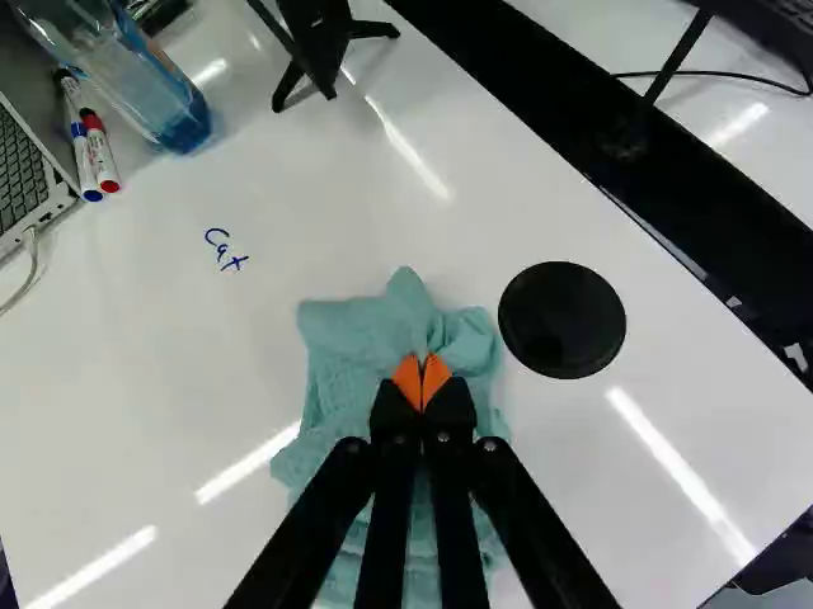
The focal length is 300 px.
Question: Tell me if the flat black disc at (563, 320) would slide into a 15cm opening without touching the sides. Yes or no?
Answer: Yes

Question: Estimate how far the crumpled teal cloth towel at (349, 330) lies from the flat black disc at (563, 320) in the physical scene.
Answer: Approx. 15.2cm

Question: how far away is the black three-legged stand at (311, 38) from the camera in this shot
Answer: Approx. 21.8cm

